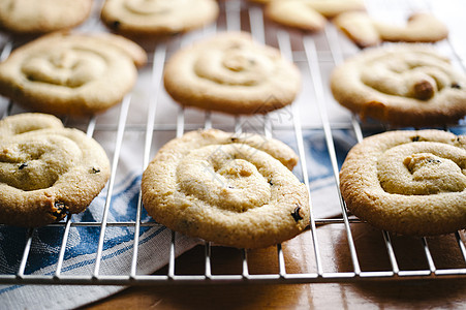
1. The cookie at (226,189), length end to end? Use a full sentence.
In the real world, the longest dimension of the cookie at (226,189) is about 77 millimeters.
